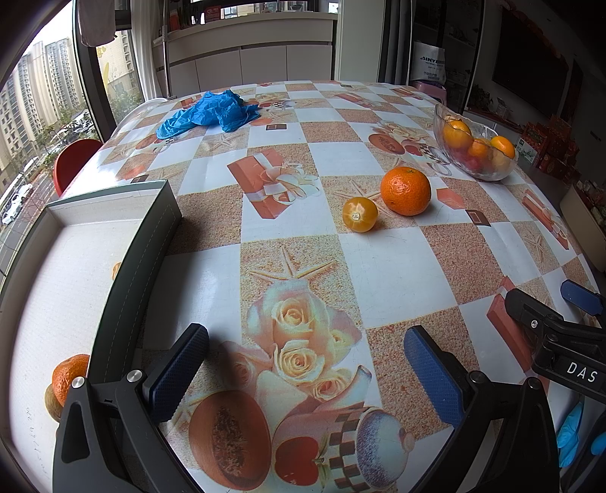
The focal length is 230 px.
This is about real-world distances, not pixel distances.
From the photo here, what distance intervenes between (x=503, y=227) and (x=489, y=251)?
0.053 meters

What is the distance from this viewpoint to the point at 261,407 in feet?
0.298

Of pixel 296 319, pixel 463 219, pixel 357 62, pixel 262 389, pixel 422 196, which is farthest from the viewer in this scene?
pixel 357 62

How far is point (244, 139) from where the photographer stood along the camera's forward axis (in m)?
0.236

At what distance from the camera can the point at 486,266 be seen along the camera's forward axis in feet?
0.450

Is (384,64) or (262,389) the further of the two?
(384,64)

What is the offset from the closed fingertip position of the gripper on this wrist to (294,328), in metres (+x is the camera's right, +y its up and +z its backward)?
(-0.005, 0.000, 0.016)

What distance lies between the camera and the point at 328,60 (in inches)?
42.42

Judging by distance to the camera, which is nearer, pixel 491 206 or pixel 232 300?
pixel 232 300

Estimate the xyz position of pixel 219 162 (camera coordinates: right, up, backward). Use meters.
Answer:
(-0.085, 0.095, -0.207)

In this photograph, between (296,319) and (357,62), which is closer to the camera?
(296,319)

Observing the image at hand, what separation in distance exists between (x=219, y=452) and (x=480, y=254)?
8.25 inches

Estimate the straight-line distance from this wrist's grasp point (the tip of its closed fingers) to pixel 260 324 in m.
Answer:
0.028

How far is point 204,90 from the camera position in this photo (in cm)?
111.7

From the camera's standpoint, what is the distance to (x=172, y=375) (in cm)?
6.9

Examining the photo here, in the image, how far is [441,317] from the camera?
4.57 inches

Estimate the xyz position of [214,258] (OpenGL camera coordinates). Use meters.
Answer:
(-0.057, 0.001, -0.140)

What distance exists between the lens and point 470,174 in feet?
0.685

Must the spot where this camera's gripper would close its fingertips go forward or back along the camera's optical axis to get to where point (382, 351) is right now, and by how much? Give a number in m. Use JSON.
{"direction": "back", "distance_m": 0.023}

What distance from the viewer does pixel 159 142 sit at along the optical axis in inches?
10.10

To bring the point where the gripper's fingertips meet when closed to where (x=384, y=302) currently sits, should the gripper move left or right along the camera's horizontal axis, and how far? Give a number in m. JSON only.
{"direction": "right", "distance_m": 0.044}

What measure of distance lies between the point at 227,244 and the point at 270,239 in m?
0.028

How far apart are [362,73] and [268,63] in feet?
1.921

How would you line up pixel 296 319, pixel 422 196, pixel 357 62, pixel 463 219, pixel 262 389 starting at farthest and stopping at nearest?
1. pixel 357 62
2. pixel 463 219
3. pixel 422 196
4. pixel 296 319
5. pixel 262 389

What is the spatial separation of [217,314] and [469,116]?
2.606 metres

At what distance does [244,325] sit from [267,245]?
0.173 ft

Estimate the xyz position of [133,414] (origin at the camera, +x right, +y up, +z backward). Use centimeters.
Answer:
(-5.1, -4.6, -4.3)
